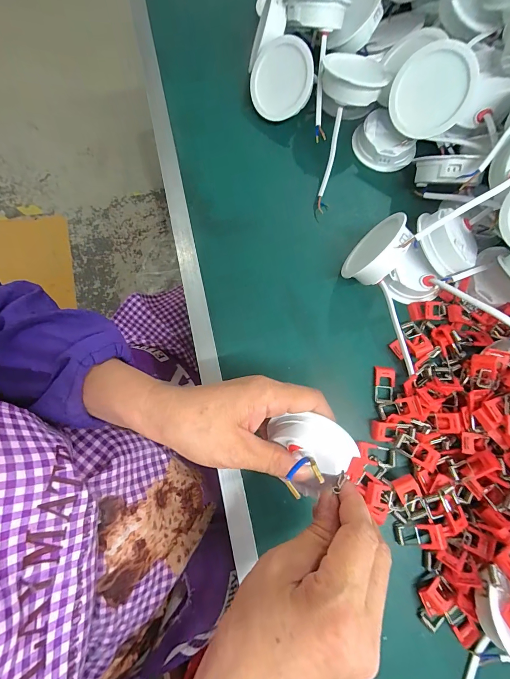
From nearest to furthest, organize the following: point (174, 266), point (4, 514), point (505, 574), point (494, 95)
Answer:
point (4, 514)
point (505, 574)
point (494, 95)
point (174, 266)

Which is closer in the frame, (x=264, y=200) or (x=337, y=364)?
(x=337, y=364)

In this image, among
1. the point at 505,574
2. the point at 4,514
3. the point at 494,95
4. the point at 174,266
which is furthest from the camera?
the point at 174,266

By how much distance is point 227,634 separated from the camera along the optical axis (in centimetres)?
16.2

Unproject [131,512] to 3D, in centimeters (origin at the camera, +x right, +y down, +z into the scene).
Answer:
(-10.5, 14.7, 26.7)

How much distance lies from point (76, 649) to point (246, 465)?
0.142m

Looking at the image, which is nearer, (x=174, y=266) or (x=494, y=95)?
(x=494, y=95)

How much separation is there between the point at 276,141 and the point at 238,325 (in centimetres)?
22.6

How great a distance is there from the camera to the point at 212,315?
1.028 feet

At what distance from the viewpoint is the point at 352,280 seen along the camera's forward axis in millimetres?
325

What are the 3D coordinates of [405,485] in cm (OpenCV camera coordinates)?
(12.7, 12.4, 26.6)

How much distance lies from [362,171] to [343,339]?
19.8cm

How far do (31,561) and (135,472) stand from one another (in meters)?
0.110

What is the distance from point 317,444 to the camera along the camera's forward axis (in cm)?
21.2

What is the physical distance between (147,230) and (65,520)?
116.4 centimetres

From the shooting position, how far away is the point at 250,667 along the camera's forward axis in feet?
0.487

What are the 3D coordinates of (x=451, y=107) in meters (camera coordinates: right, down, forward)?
(0.182, -0.215, 0.291)

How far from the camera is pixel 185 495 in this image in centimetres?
31.5

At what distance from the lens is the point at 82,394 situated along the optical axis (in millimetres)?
230

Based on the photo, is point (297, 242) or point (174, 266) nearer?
point (297, 242)

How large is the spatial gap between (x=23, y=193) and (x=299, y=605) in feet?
5.234

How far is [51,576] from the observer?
0.602 ft

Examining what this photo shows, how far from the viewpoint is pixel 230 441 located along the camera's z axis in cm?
20.0
